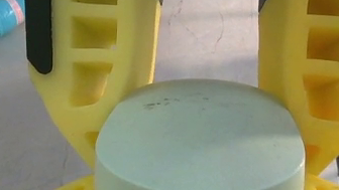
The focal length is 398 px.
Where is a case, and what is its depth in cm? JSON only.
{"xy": [199, 185], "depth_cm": 6.0}
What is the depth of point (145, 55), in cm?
10.6
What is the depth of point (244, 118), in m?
0.078
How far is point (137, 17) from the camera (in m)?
0.094
